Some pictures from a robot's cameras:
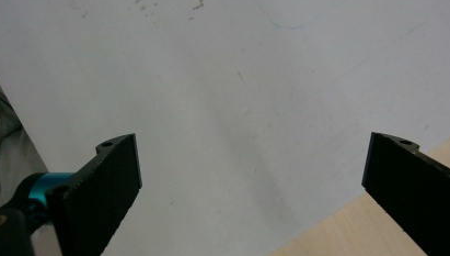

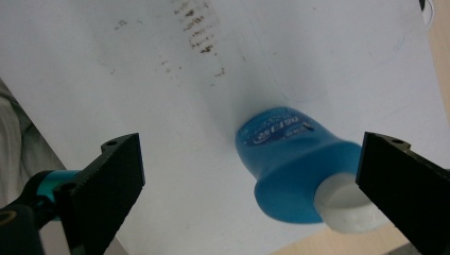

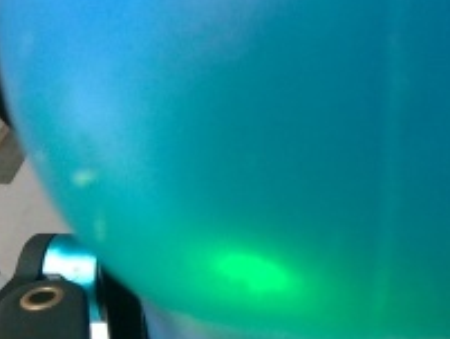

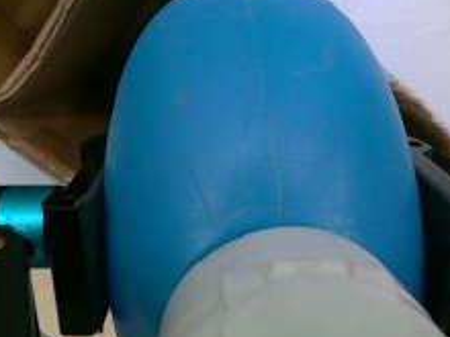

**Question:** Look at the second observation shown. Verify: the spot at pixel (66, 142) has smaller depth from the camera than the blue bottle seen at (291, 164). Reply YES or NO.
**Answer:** NO

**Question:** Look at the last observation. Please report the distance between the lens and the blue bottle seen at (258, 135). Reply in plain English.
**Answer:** Maybe 77 millimeters.

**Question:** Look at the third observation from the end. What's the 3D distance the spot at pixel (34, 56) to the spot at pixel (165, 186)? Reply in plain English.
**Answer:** Straight line: 228 millimeters.

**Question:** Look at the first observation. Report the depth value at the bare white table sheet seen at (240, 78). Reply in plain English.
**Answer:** The camera is 272 millimeters from the bare white table sheet seen at (240, 78).

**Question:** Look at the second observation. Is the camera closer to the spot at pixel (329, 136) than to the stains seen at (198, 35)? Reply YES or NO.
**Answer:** YES

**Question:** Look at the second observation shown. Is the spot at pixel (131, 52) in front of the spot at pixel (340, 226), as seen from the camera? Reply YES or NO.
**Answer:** NO

